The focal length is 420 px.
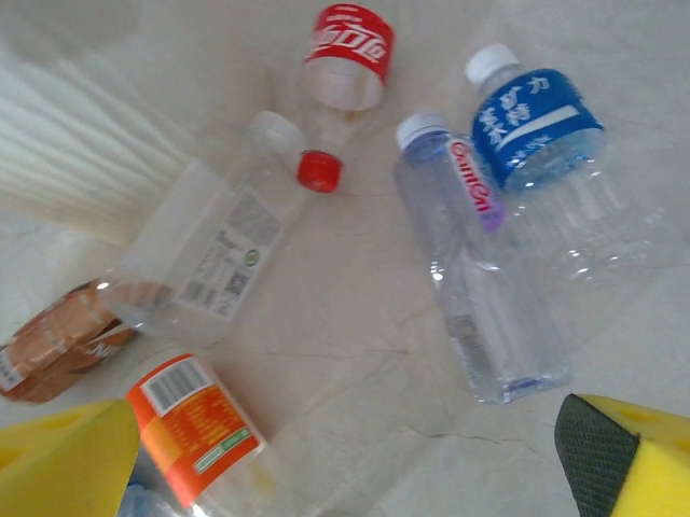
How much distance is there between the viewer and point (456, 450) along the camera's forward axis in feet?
0.82

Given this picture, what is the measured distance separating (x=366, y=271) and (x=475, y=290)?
0.09 m

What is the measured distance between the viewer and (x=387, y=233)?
302 mm

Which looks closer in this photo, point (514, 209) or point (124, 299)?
point (124, 299)

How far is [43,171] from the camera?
231 millimetres

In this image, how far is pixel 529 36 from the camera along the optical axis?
312 mm

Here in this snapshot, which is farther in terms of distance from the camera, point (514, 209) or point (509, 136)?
point (514, 209)

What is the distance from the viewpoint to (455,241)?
0.24m

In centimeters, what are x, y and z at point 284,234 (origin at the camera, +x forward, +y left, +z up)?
(31.9, 4.2, 1.9)

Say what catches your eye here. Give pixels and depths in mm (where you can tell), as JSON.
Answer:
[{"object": "blue label", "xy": [540, 140], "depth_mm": 224}, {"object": "orange-labelled bottle", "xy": [194, 427], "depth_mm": 244}, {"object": "red-capped clear bottle", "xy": [345, 84]}]

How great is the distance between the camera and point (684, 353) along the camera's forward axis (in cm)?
23.1

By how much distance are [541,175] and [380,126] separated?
0.13 meters

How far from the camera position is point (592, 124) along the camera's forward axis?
225mm

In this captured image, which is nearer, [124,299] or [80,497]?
[80,497]

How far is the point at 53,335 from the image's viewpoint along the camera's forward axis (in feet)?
0.96

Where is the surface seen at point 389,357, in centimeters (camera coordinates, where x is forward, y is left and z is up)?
(27.8, -3.3, -6.4)

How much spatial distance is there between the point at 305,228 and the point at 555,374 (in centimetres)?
19.2

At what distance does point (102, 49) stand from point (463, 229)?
20.5cm
